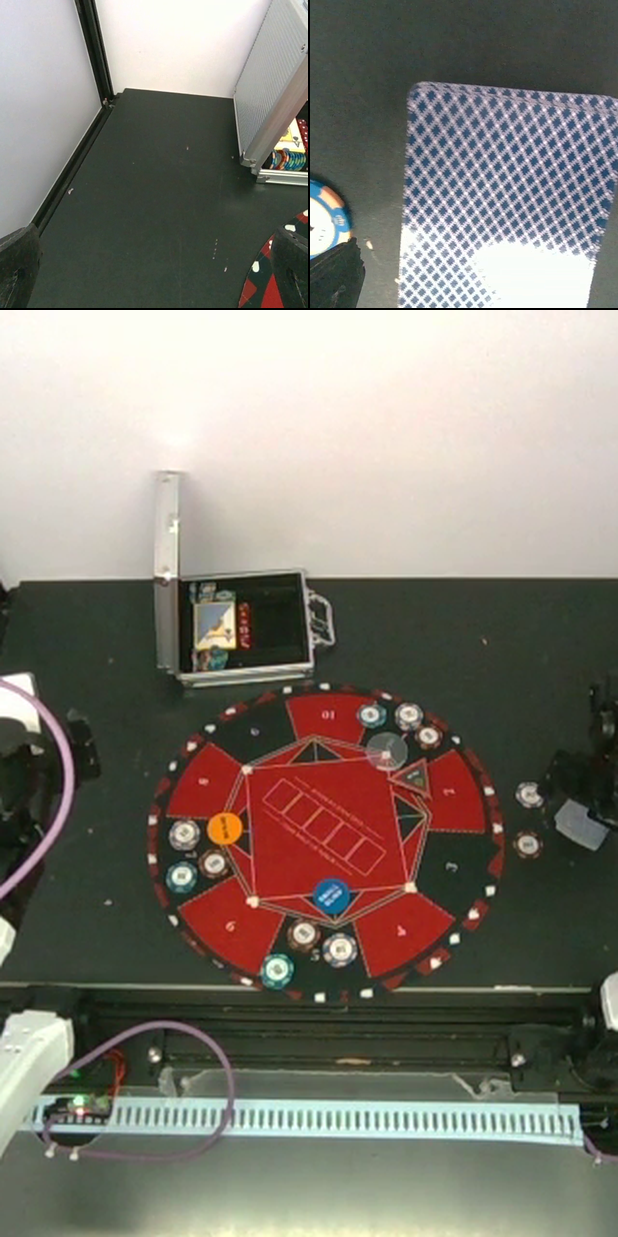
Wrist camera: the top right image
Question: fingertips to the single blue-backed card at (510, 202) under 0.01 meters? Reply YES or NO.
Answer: NO

